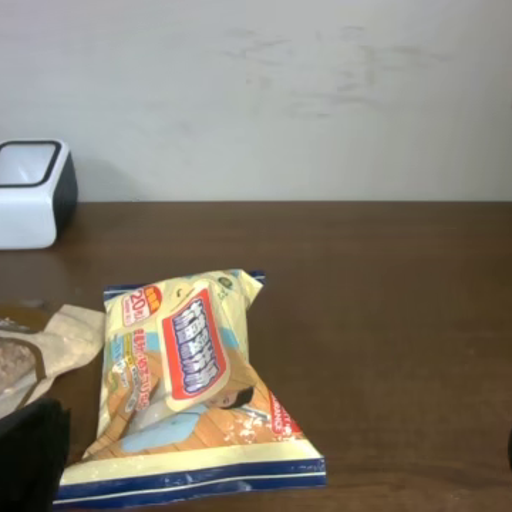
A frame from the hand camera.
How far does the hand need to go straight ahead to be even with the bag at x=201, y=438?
That'd be 4.0 in.
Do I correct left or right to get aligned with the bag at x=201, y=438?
Hmm, left.
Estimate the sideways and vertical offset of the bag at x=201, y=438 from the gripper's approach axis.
Move the gripper 1.7 in to the left and 4.4 in down.
